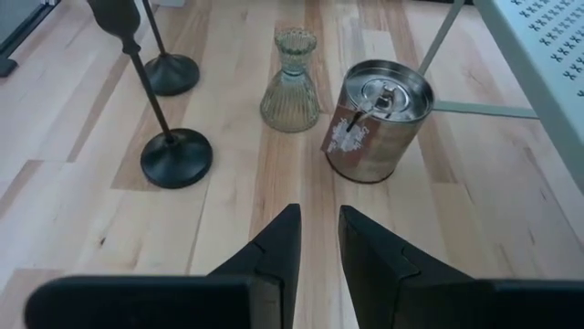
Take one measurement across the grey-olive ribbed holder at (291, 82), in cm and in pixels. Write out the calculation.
True span ≈ 10.4 cm
Edges: (290, 27), (290, 132)
Span in the image = 132 − 27 = 105 px
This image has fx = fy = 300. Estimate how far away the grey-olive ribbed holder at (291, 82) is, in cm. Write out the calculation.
Depth = focal length × true span ÷ span in the image = 300 × 10.4 ÷ 105 = 29.7 cm
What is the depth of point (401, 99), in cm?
24.2
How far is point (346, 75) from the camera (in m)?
0.248
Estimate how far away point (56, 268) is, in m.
0.231
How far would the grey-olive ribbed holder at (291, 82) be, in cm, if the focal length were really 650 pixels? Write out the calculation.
Depth = focal length × true span ÷ span in the image = 650 × 10.4 ÷ 105 = 64.4 cm
